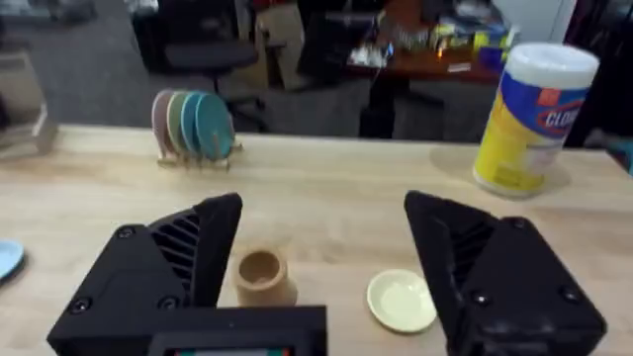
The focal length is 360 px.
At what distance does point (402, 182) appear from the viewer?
0.61m

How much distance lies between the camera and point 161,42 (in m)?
3.04

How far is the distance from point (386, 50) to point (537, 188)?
0.97 m

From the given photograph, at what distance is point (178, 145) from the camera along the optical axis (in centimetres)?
59.2

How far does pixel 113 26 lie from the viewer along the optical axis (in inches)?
188.52

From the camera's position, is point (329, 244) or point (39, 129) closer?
point (329, 244)

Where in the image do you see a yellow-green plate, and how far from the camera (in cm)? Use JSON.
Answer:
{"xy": [403, 299], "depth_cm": 41.7}

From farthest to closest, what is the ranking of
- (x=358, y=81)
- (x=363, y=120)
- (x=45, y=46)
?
1. (x=45, y=46)
2. (x=358, y=81)
3. (x=363, y=120)

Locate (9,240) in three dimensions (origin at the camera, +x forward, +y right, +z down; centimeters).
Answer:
(48.3, -41.6, 9.1)

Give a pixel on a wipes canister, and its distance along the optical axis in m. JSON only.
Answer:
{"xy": [533, 119], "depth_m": 0.494}

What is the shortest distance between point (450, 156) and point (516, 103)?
0.19 meters

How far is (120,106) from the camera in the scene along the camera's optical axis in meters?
2.83

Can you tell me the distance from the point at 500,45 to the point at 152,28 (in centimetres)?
268.9

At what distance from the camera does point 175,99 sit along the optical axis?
1.918 ft

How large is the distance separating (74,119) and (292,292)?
291.0 cm

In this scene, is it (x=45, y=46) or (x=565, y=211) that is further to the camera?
(x=45, y=46)

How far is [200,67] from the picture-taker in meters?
2.04

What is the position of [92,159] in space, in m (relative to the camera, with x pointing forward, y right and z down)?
(0.650, -0.411, -0.024)

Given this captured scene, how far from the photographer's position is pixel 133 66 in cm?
354.1

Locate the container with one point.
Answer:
[262,277]
